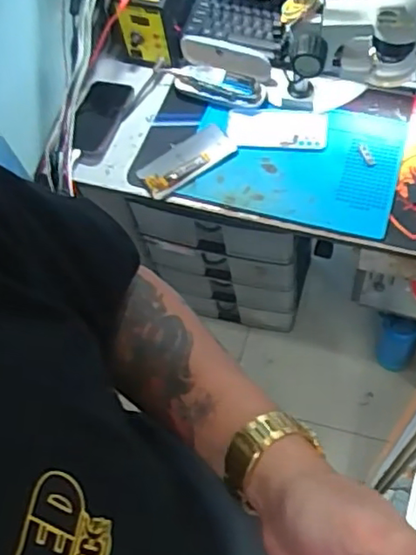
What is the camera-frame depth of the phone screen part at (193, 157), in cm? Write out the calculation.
Edges: (146, 189), (228, 136)
True size across the view ≈ 15.8 cm
Size in the image = √((228 − 146)² + (189 − 136)²) = 98 px
Focal length ≈ 610 px
Depth = focal length × true size ÷ size in the image = 610 × 15.8 ÷ 98 = 98.3 cm
